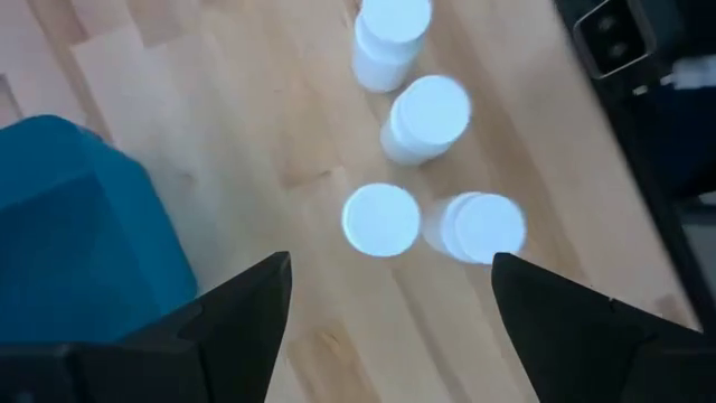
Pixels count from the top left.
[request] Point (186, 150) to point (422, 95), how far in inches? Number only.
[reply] 6.4
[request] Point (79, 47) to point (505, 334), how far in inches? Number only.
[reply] 14.2
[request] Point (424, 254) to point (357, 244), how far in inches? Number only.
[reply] 3.4
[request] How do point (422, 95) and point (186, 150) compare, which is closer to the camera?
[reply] point (422, 95)
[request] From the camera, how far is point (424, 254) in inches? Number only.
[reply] 10.3
